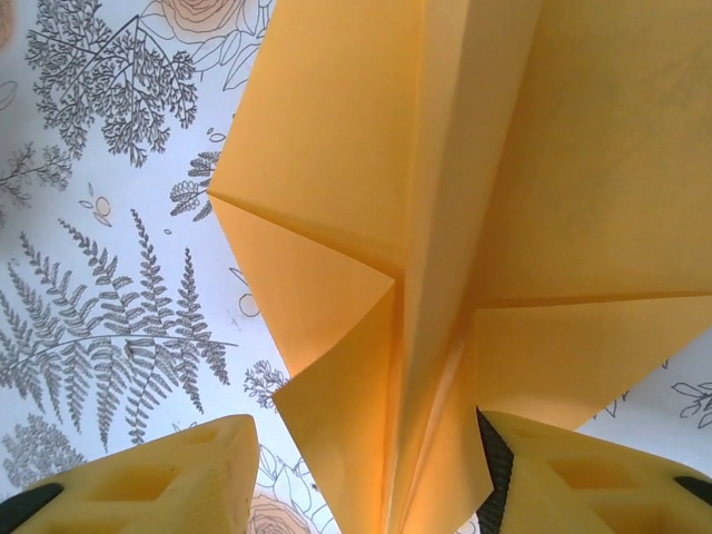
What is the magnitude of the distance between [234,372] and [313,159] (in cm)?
7.9

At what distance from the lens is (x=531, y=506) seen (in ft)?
0.220

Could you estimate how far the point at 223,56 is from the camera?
0.425ft

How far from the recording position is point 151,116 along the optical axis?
0.145 meters

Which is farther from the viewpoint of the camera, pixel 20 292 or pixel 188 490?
pixel 20 292

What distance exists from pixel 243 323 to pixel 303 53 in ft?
0.279

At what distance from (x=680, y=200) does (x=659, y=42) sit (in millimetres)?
32

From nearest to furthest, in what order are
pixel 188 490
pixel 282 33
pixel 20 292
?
1. pixel 188 490
2. pixel 282 33
3. pixel 20 292

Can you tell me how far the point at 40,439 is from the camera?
21.3 cm

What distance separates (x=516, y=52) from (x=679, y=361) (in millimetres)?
77

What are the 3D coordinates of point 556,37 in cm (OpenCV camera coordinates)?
(4.3, -5.0, 9.4)

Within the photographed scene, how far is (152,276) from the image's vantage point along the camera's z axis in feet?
0.521

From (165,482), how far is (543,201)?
0.095 m

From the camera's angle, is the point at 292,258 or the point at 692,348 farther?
the point at 292,258

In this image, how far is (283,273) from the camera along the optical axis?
0.132 metres

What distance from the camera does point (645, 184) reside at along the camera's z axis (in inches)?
3.63

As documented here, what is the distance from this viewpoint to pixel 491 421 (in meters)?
0.085

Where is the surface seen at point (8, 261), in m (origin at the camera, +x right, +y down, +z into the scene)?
(-0.160, -0.002, 0.196)

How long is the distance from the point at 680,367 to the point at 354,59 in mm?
107

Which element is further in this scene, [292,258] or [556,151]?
[292,258]

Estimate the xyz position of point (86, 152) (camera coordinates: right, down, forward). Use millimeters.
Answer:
(-103, -43, 162)

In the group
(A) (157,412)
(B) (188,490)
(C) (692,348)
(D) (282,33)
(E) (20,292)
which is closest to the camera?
(B) (188,490)

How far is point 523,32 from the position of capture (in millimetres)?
94
